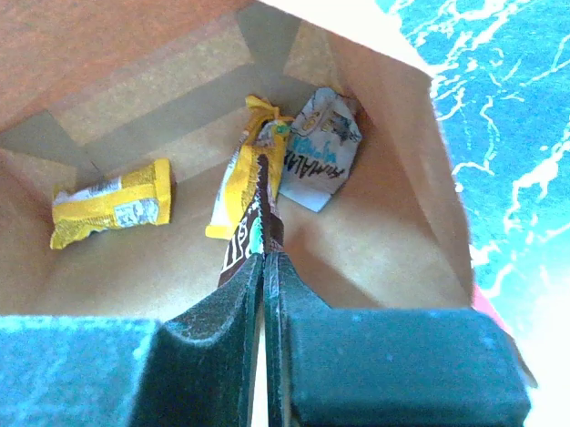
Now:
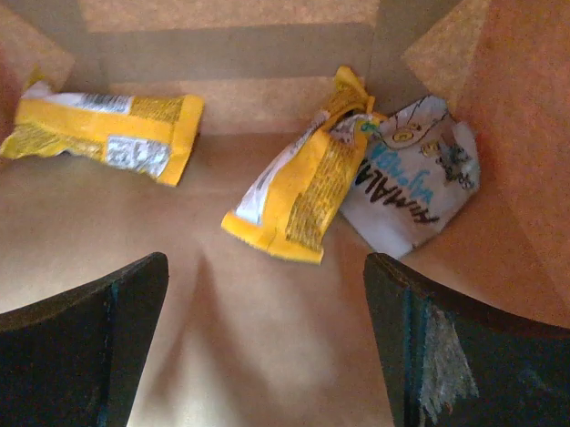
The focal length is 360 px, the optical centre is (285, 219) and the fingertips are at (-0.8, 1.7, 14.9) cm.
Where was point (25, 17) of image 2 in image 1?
[38, 155]
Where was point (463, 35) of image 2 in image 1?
[315, 41]
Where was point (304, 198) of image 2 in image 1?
[247, 192]
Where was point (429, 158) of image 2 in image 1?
[327, 132]
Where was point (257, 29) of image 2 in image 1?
[181, 98]
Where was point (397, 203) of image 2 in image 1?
[317, 171]
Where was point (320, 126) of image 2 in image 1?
[244, 142]
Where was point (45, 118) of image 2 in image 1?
[71, 213]
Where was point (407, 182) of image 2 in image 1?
[320, 154]
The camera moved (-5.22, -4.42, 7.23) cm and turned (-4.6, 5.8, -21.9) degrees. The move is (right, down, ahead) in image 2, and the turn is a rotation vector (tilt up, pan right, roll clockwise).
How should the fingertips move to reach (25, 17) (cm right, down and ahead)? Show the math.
Same point in image 1: (38, 155)
Lens distortion: small
Without the rotation = (38, 155) rotated by (4.6, -5.8, 21.9) degrees = (26, 14)
Disparity in y = 14 − 17 = -3 px, too small to triangulate
Depth by eye ≈ 21.4 cm
Right of the camera ≈ -15.7 cm
Down from the camera ≈ -12.1 cm
From the fingertips = (right, down, depth) − fingertips = (-15.7, -12.1, 21.4) − (-0.8, 1.7, 14.9) = (-14.9, -13.8, 6.5) cm
Would closing now pinch that exact spot? no
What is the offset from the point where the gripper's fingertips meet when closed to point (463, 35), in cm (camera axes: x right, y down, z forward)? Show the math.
Same point in image 1: (315, 41)
Lens distortion: small
Without the rotation = (315, 41) rotated by (4.6, -5.8, 21.9) degrees = (351, 25)
Disparity in x = 351 − 463 = -112 px
Pixels from centre = 351 − 285 = 66 px
Depth = (focal length × move right − pixels from centre × move ahead) ÷ disparity = (360 × (-5.22) − 66 × 7.23) ÷ (-112) = (-1879.2 − 477.18) ÷ (-112) = -2356.38 ÷ (-112) = 21.0 cm
Right of the camera ≈ 10.5 cm
Down from the camera ≈ -10.9 cm
From the fingertips = (right, down, depth) − fingertips = (10.5, -10.9, 21.0) − (-0.8, 1.7, 14.9) = (11.3, -12.6, 6.1) cm
Would closing now pinch that exact spot? no
